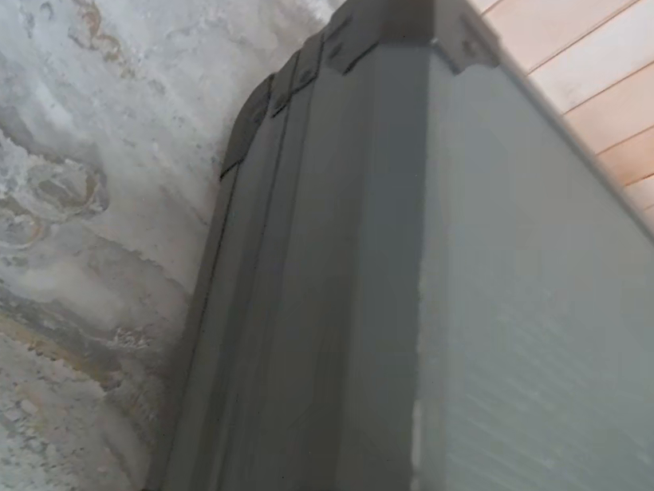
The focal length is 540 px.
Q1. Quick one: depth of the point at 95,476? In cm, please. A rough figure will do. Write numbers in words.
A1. Sixteen centimetres.

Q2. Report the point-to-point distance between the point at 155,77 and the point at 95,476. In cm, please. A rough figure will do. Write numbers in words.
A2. Fifteen centimetres.

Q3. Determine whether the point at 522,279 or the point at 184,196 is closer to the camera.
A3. The point at 522,279.

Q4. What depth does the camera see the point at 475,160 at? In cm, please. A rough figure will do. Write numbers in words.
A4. Seventeen centimetres.

